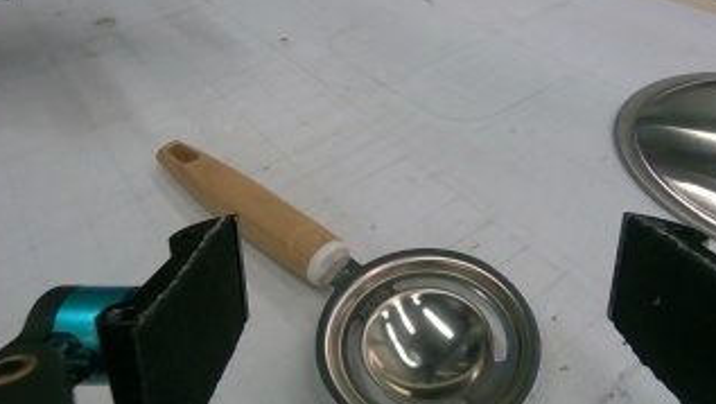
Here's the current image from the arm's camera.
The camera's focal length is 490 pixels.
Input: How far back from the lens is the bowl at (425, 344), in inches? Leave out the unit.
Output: 6.2
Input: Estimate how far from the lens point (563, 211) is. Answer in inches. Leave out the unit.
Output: 8.3
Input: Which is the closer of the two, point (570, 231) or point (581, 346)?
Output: point (581, 346)
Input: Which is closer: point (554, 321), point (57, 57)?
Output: point (554, 321)
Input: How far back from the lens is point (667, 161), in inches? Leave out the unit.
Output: 8.7
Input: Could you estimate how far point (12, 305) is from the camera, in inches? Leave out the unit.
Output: 7.8
